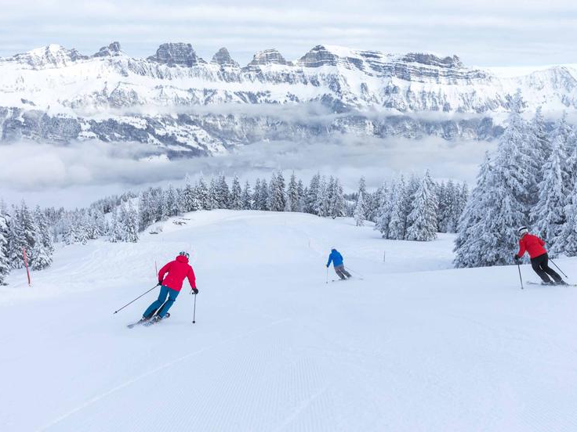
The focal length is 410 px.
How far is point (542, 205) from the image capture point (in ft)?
83.6

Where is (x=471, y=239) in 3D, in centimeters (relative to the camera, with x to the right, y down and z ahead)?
(1196, 151, 2712)

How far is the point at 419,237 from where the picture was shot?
5251 cm

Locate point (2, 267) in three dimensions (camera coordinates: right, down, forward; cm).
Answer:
(-1770, 318, 2529)

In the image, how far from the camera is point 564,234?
23.9 meters

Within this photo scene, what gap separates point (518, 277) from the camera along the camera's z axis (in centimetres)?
1383

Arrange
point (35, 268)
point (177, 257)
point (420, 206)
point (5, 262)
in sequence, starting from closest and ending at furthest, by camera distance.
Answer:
point (177, 257) < point (5, 262) < point (35, 268) < point (420, 206)

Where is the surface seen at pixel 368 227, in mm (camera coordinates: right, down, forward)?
(14516, 2054, 74765)

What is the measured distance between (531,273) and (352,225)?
6308cm

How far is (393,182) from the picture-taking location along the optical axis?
218ft

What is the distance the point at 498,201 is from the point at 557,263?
36.9ft

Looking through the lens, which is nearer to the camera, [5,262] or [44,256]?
[5,262]

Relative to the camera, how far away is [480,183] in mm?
28556

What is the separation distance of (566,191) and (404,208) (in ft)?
107

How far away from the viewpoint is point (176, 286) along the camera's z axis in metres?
10.4

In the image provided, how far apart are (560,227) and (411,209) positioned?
3352 centimetres

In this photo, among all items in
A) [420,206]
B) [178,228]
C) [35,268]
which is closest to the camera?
[35,268]

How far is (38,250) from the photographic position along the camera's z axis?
42591mm

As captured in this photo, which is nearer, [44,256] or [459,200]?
[44,256]

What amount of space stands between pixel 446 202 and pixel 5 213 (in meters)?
71.7

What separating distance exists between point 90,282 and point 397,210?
4364cm

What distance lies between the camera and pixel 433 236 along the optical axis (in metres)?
53.4

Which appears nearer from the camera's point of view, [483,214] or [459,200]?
[483,214]
